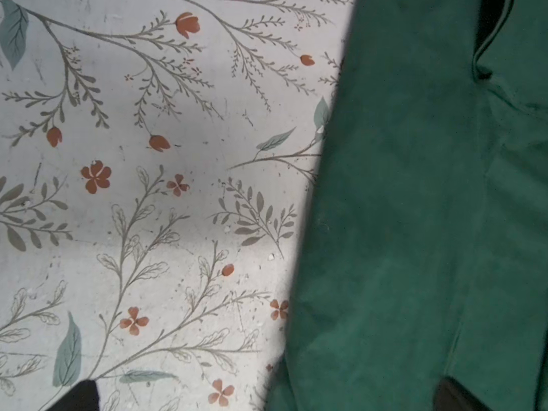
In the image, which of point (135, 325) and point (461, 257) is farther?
point (461, 257)

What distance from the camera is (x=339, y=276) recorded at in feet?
0.691

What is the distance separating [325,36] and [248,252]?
147 mm

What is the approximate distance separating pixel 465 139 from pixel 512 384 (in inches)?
6.15

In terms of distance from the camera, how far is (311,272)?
208mm

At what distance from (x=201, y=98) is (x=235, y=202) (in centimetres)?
6.4

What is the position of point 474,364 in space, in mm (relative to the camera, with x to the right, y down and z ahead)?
(130, 97, 224)

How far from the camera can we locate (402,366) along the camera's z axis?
0.211m

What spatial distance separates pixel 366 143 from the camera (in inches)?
8.76

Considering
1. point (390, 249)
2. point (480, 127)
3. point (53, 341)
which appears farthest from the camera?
point (480, 127)

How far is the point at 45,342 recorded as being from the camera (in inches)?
6.91

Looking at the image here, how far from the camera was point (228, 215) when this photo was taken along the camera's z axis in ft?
0.672

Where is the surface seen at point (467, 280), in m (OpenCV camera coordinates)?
(0.127, 0.046, 0.227)

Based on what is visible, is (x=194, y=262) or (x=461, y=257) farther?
(x=461, y=257)

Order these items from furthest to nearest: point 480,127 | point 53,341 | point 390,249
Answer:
point 480,127, point 390,249, point 53,341

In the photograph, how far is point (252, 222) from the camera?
208 millimetres

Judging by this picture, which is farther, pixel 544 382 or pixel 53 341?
pixel 544 382

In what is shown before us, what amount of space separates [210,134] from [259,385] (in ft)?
0.470

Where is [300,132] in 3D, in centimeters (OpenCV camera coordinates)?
(1.7, -4.5, 22.2)

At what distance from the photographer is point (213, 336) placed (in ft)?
0.640

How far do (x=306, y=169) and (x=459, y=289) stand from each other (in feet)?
0.407

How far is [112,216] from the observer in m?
0.190

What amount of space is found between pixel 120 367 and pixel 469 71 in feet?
0.946
